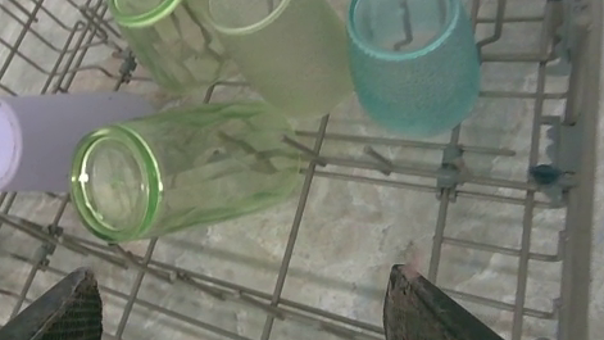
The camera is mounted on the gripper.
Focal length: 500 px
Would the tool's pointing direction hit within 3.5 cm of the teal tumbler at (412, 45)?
No
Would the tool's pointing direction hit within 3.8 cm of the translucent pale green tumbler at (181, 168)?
No
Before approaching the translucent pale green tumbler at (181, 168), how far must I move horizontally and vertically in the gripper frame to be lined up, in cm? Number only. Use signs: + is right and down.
-2.9, 6.8
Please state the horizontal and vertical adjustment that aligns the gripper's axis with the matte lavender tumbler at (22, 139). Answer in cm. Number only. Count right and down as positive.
-13.4, 7.9
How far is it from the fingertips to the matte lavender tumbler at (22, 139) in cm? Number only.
25.4
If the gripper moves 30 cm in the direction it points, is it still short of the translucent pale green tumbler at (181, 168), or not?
No
